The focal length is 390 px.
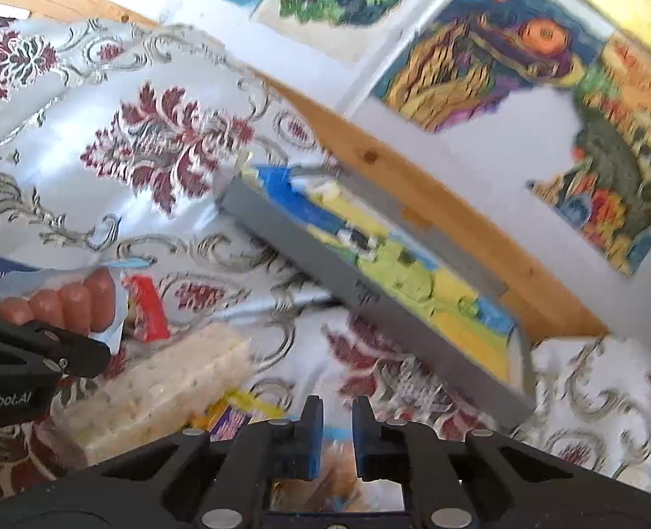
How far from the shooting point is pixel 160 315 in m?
0.258

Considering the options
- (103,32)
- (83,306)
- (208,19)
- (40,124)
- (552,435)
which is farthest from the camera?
(208,19)

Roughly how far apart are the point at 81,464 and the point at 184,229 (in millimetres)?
253

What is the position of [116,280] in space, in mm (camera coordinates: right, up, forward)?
(-100, -5, 167)

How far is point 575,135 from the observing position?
51.3cm

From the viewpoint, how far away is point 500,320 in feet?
1.661

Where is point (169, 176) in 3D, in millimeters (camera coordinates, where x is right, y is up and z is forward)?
(-153, 90, 357)

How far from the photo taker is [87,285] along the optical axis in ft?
0.490

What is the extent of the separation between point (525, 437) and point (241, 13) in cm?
85.4

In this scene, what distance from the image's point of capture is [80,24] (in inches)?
13.87

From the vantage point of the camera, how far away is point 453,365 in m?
0.306

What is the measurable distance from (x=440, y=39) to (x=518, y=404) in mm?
577

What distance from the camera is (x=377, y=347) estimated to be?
317 millimetres

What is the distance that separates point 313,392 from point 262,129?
324 mm

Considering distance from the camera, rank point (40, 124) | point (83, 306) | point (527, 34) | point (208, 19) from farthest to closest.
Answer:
point (208, 19)
point (527, 34)
point (40, 124)
point (83, 306)

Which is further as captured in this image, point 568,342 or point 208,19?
point 208,19

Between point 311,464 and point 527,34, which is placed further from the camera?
point 527,34

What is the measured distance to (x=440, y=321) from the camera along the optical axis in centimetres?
42.0

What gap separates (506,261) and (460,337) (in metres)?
0.162

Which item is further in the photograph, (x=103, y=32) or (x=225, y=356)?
(x=103, y=32)

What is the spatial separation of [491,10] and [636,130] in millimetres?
318

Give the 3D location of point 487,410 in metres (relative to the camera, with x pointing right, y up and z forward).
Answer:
(0.140, -0.124, 0.300)

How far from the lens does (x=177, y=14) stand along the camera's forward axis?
0.728 metres
